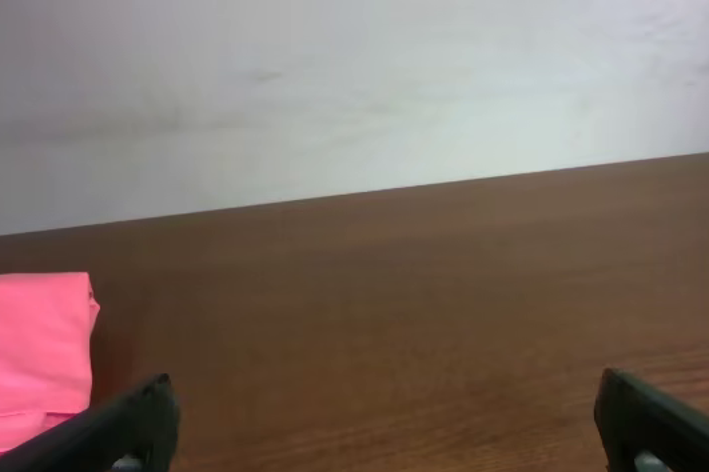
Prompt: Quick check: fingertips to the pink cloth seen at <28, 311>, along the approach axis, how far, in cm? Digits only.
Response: 19.4

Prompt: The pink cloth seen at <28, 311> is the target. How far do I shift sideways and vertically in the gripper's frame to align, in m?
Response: 0.271 left / 0.117 down

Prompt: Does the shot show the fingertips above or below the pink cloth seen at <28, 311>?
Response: below

